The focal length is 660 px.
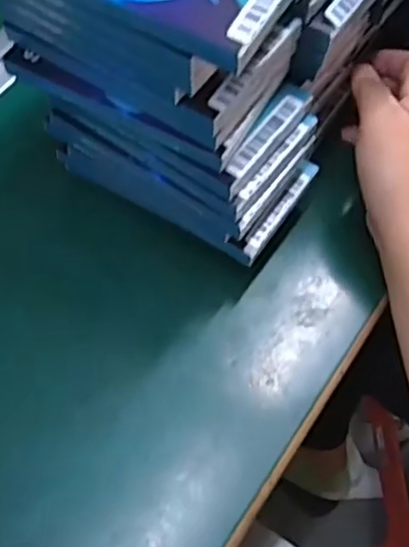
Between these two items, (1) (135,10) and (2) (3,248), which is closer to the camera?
(1) (135,10)

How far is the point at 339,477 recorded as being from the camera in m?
0.99

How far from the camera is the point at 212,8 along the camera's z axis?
259mm

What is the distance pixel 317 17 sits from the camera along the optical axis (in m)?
0.33

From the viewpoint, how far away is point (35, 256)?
41.4 cm

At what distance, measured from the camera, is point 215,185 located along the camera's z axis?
1.105 ft

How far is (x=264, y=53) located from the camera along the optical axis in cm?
31.8

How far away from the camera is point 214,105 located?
30.5 centimetres

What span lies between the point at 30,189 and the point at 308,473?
2.318 ft

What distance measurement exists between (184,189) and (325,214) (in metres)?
0.13

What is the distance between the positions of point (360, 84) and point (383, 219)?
0.284 ft

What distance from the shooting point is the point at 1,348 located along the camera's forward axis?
0.39 m

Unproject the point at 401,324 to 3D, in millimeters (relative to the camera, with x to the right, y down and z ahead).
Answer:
(113, 29, 380)

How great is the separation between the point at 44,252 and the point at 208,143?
150mm

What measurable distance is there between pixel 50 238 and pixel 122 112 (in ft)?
0.38

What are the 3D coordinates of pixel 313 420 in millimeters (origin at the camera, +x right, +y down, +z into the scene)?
(61, 82, 370)

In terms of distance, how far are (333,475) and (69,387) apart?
705mm

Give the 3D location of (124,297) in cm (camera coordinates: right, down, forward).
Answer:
(-4.8, 1.4, 39.9)

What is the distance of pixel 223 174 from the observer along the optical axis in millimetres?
333
